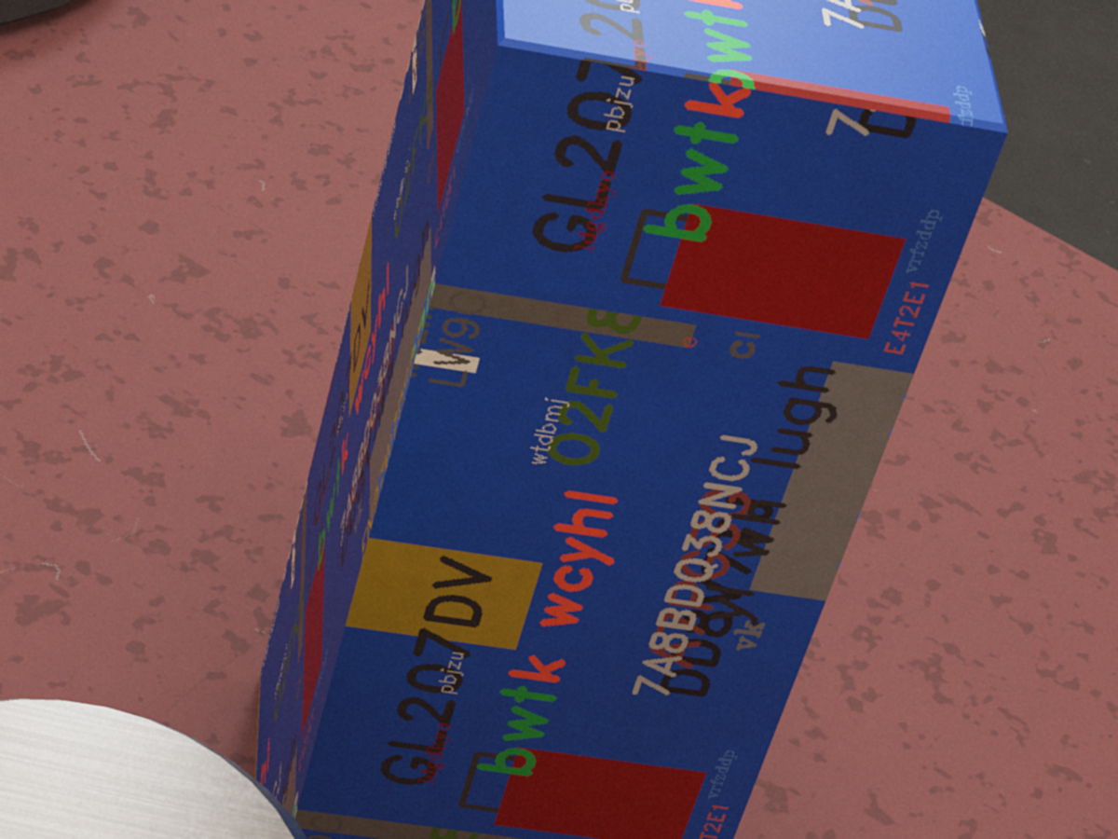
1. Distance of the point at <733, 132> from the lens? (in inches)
17.5 inches
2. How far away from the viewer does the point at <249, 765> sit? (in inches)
23.6 inches
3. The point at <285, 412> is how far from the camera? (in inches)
26.6 inches
